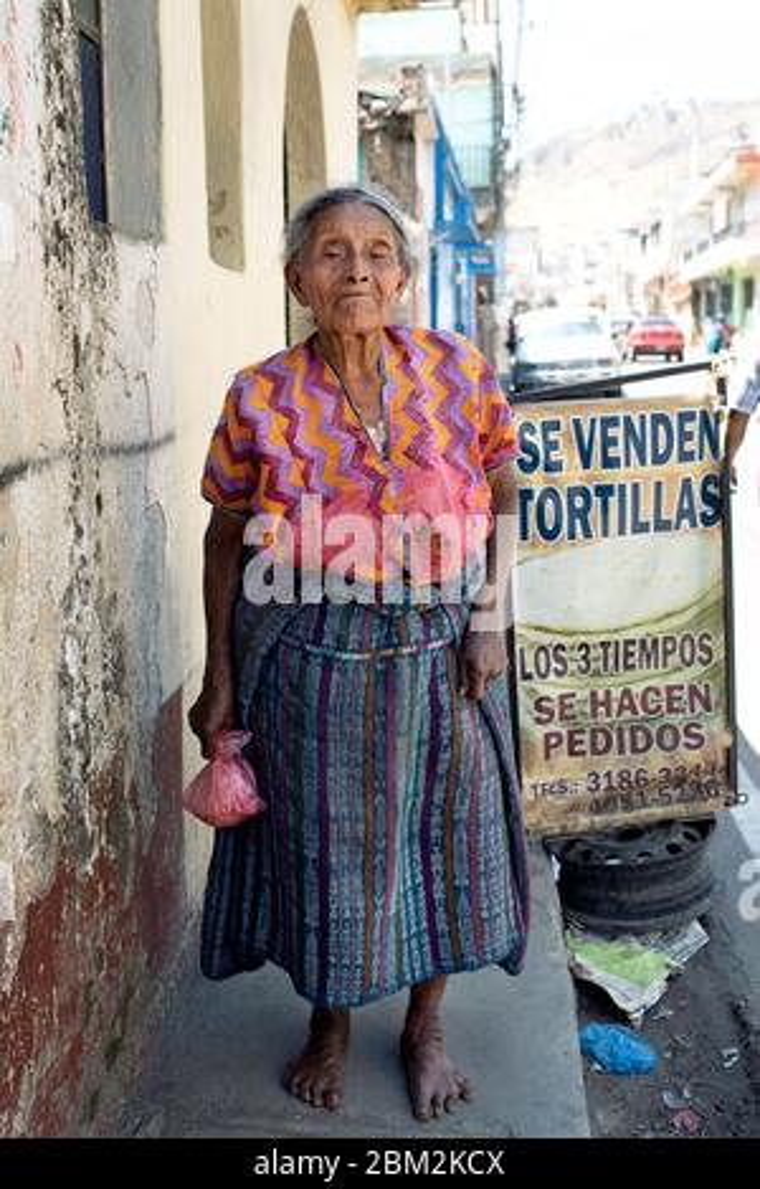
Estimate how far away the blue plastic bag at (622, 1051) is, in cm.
324.8
